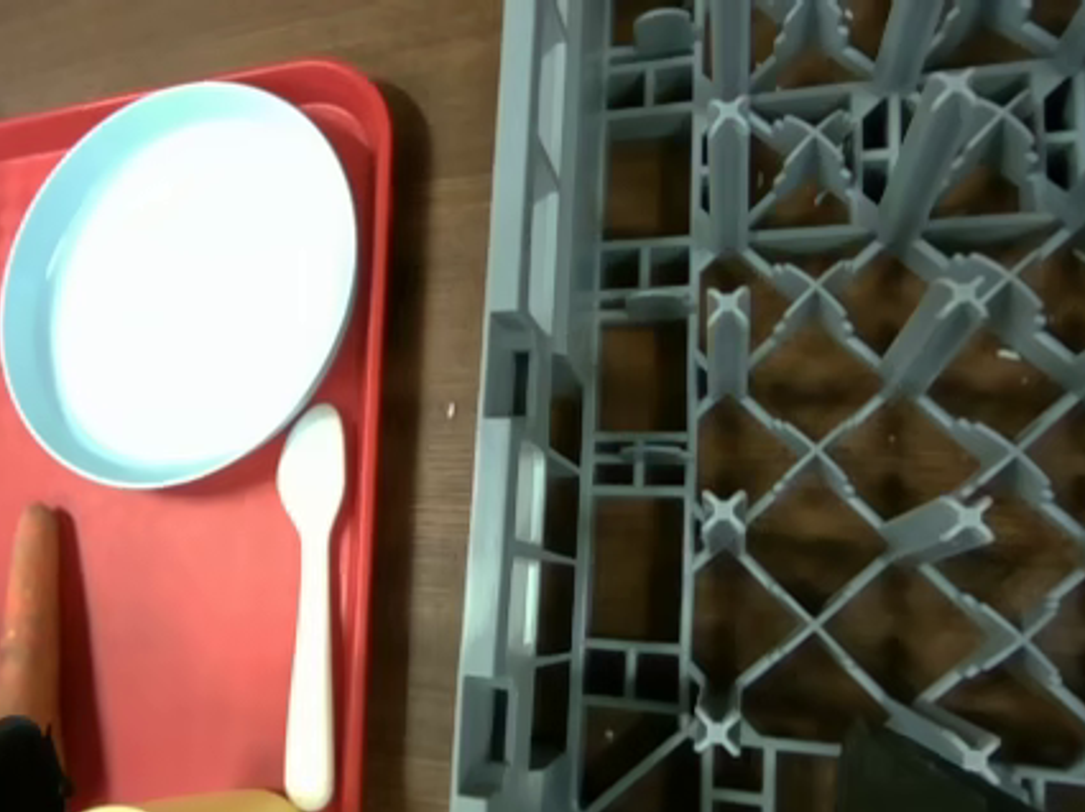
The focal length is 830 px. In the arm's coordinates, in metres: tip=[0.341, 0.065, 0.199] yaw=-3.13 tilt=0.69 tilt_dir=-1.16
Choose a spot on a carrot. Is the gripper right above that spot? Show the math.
Carrot: pixel (26, 652)
Going straight down, the gripper lands at: (622, 668)
Offset right in the picture: about -0.248 m
Offset up in the picture: about 0.001 m
Picture right, in the arm's axes = (cos(yaw), sin(yaw)) = (cos(-3.13), sin(-3.13)) = (-1.000, -0.012)
Picture up, in the arm's axes = (-sin(yaw), cos(yaw)) = (0.012, -1.000)
Move = offset right * picture right + offset up * picture up = -0.248 * (-1.000, -0.012) + 0.001 * (0.012, -1.000) = (0.248, 0.002) m
Goal = tip + move = (0.341, 0.065) + (0.248, 0.002) = (0.589, 0.067) m
Length of the move = sqrt(0.248^2 + 0.002^2) = 0.248 m
Lined up (within 0.02 m)? 0.248 >= 0.02, so no
